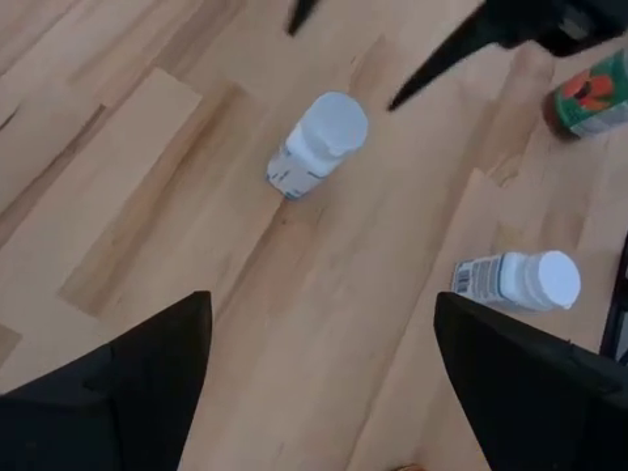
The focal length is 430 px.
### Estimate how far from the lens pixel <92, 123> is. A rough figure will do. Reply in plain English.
Looking through the camera, pixel <92, 123> is about 0.29 meters away.

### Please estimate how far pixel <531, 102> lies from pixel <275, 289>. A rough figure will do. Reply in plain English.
Measured point to point, pixel <531, 102> and pixel <275, 289> are 0.35 meters apart.

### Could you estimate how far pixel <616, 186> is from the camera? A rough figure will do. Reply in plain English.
Looking through the camera, pixel <616, 186> is about 0.48 meters away.

